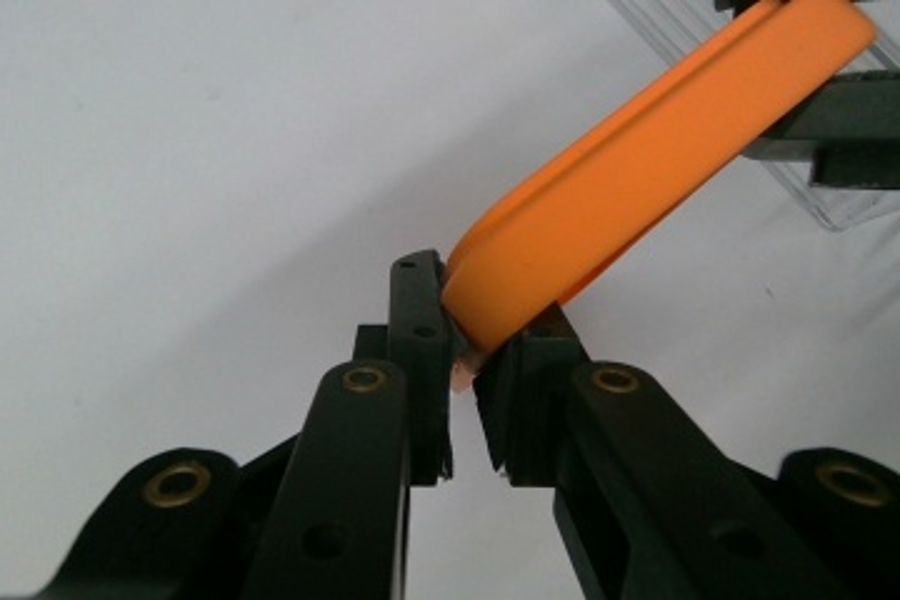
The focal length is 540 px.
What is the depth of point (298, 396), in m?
0.237
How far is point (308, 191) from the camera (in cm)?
25.3
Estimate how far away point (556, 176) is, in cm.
9.0
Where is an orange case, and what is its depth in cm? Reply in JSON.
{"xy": [548, 238], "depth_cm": 8.8}
